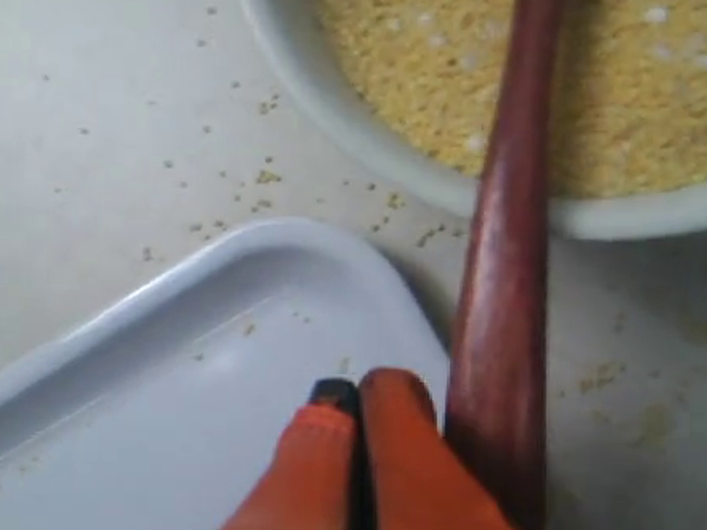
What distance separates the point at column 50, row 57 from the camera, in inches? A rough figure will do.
about 8 inches

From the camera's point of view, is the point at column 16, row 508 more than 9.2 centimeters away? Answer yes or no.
yes

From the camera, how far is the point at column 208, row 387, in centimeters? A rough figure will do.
about 18 centimeters

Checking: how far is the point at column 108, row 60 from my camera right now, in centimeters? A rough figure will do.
about 19 centimeters

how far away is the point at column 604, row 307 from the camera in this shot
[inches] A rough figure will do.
about 7 inches

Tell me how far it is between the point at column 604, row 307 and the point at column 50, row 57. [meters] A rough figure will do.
about 0.14 meters

